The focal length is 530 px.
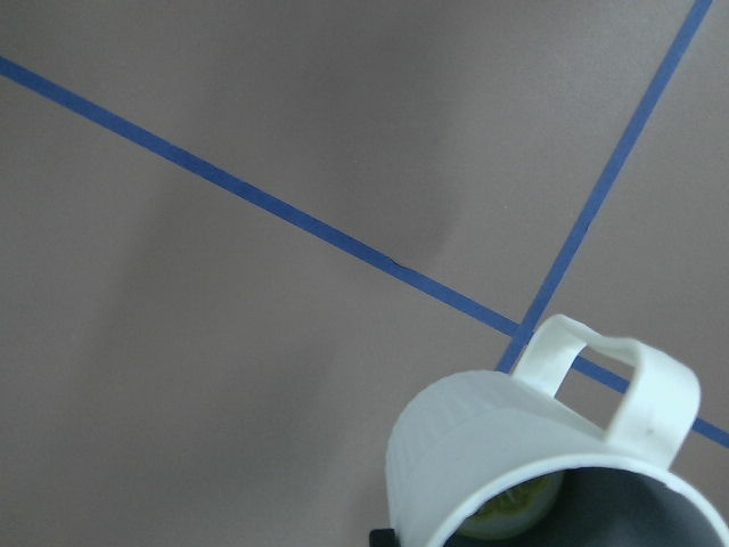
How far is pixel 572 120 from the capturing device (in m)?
0.334

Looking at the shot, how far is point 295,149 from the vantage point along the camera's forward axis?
0.327 metres

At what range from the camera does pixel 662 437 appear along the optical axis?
0.133m

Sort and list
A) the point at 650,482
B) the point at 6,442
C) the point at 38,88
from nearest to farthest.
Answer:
1. the point at 650,482
2. the point at 38,88
3. the point at 6,442

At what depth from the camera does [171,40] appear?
0.314 metres

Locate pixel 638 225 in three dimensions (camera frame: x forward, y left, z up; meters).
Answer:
(0.346, -0.179, 0.034)

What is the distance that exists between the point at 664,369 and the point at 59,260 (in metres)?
0.329

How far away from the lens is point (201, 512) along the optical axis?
35.6 cm

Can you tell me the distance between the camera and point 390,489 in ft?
0.526

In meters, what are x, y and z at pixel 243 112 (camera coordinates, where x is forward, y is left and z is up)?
(0.322, 0.074, 0.100)

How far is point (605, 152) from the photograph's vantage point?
1.109 feet

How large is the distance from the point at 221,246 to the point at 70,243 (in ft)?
0.303

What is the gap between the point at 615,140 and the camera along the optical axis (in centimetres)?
33.7

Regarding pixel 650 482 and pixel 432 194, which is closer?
pixel 650 482

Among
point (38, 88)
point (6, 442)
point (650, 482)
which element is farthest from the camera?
point (6, 442)

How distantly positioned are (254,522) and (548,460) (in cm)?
29.0

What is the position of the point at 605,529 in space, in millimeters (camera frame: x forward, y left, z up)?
(166, -75, -79)

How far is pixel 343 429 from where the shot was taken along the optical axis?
0.354m

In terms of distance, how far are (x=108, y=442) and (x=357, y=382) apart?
0.167 meters

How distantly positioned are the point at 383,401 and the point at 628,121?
240mm

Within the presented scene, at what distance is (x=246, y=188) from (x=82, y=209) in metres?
0.101

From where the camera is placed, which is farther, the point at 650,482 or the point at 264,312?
the point at 264,312
